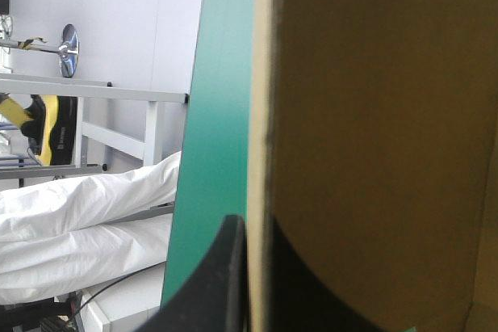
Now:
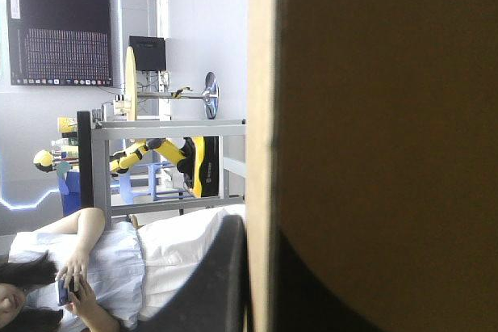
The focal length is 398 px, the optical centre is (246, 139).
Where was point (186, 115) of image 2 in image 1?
[34, 69]
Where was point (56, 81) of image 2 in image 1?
out of view
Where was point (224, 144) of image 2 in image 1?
[85, 107]
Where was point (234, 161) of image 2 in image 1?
[95, 126]
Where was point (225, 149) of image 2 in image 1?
[85, 112]
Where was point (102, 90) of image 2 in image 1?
out of view
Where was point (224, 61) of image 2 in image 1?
[89, 15]
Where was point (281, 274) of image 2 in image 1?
on the gripper
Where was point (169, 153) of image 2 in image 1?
[12, 113]
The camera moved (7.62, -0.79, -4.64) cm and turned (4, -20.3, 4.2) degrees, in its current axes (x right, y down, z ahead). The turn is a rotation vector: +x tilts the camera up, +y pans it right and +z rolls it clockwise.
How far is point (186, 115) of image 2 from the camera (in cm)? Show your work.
In image 1: (34, 69)
Lens distortion: small
Corrected for the turn = (34, 69) rotated by (-4, 20.3, -4.2) degrees = (190, 113)
Disparity in x = 190 − 186 = 4 px, too small to triangulate
Estimated depth ≈ 456.0 cm
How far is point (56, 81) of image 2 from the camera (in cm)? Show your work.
In image 1: out of view, so can't triangulate
Estimated depth ≈ 540.8 cm
